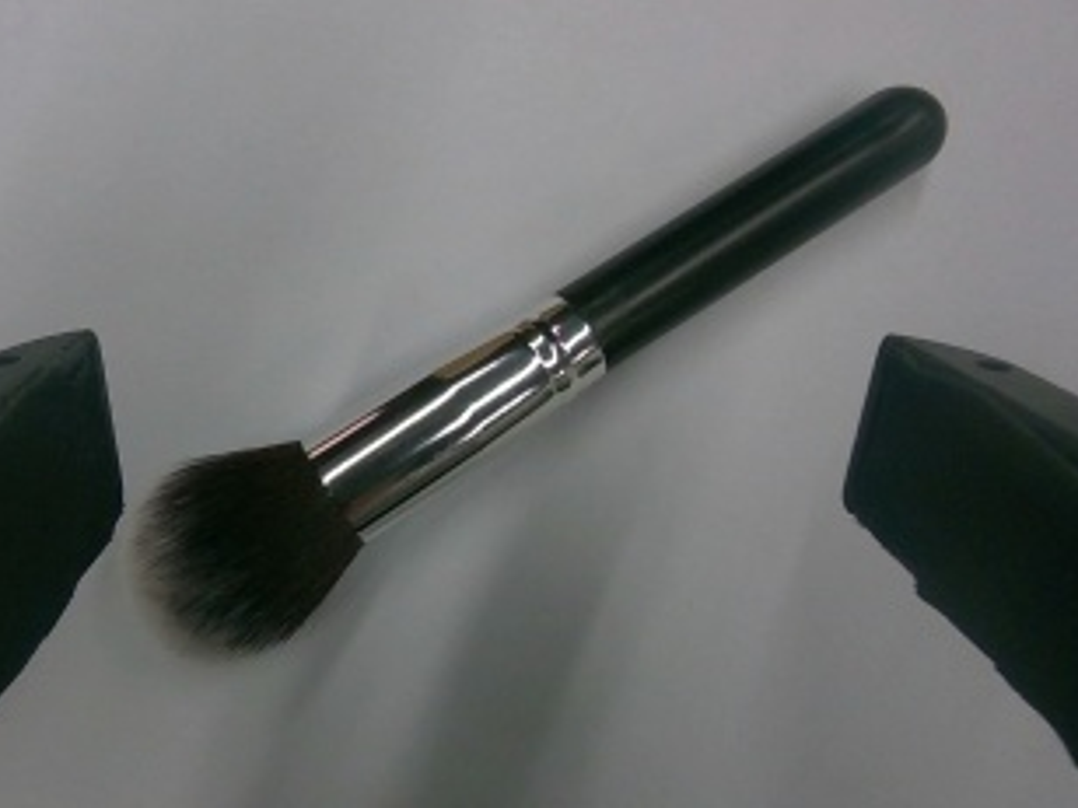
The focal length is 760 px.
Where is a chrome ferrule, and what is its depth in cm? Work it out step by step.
Position in the image: (383, 459)
Endpoints: (333, 498), (589, 327)
Span in pixels = sqrt((589 - 333)^2 + (498 - 327)^2) = 308 px
Actual span: about 5.1 cm
Depth = focal length * actual span / span in pixels = 760 * 5.1 / 308 = 12.6 cm
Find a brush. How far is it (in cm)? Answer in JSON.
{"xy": [264, 515], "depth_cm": 12.0}
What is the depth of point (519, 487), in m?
0.14
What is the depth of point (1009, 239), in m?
0.15
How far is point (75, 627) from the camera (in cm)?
13.7
